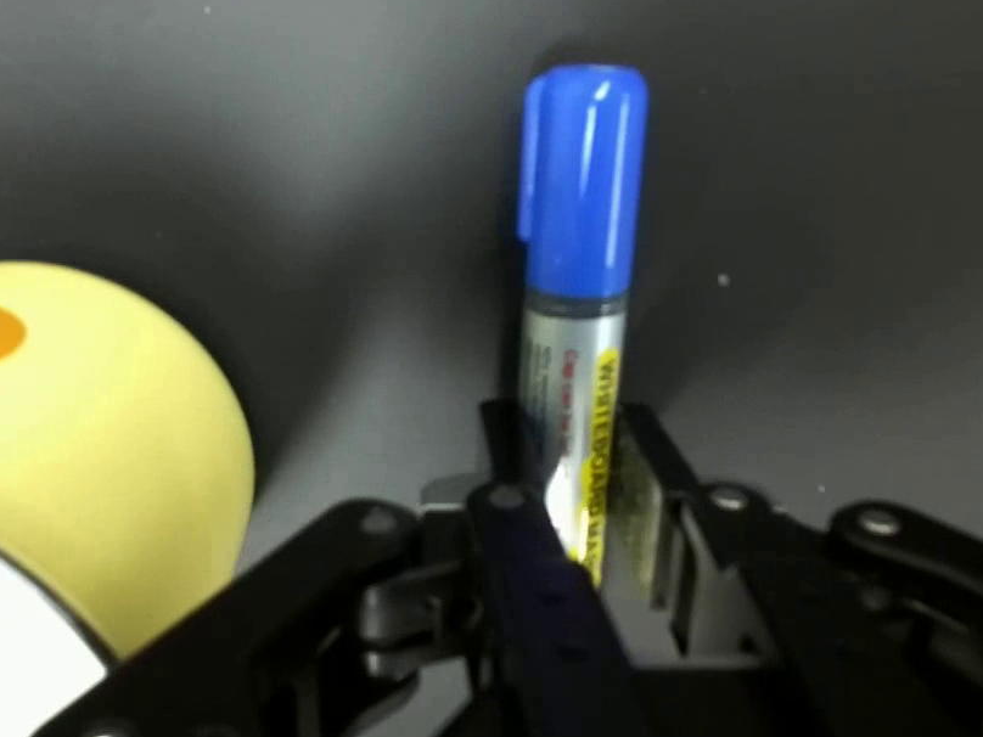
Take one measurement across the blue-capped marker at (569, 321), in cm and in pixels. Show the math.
True span ≈ 1.7 cm
Edge pixels: (524, 317), (623, 326)
Apparent span = sqrt((623 - 524)^2 + (326 - 317)^2) = 99 px
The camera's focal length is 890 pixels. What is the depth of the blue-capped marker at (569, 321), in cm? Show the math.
Depth = focal length * true span / apparent span = 890 * 1.7 / 99 = 15.3 cm
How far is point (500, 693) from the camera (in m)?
0.09
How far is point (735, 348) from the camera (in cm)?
18.0
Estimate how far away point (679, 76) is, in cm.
15.8
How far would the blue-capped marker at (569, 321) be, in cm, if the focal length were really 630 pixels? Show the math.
Depth = focal length * true span / apparent span = 630 * 1.7 / 99 = 10.8 cm
